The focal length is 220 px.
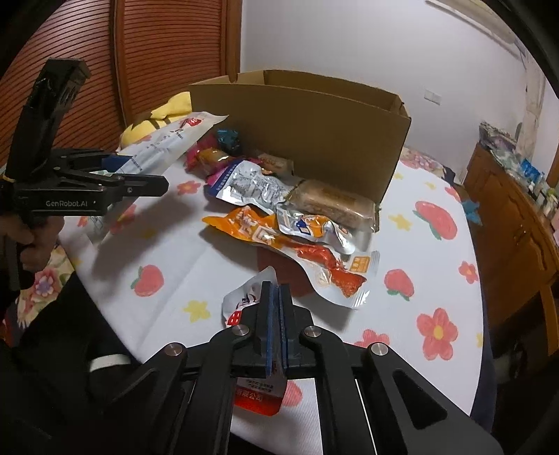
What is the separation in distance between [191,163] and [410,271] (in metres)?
0.314

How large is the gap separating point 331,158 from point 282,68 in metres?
2.129

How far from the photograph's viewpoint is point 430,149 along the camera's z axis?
158.0cm

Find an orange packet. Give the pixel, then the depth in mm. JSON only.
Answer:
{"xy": [252, 228], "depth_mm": 193}

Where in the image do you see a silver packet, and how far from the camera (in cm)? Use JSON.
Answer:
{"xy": [254, 185], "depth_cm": 23.3}

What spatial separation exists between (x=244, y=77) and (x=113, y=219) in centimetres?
37.4

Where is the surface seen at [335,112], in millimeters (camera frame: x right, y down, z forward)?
(68, -130, 203)

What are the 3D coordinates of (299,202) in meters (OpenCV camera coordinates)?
(0.027, -0.031, 0.224)

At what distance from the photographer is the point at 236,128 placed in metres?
0.277

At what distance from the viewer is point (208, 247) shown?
0.204m

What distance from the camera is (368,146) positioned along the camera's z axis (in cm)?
21.2

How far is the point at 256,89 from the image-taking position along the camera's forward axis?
220 millimetres

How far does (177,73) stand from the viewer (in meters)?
0.790

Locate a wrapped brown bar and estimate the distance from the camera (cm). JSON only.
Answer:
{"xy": [332, 203], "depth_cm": 22.0}

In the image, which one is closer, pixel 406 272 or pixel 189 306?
pixel 189 306

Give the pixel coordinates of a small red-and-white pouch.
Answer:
(244, 300)

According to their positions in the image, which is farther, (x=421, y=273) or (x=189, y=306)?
(x=421, y=273)

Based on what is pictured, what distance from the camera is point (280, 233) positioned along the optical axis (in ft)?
0.627

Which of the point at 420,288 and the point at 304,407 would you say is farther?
the point at 420,288

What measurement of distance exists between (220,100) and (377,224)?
257 mm

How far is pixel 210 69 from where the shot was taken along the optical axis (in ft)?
3.164
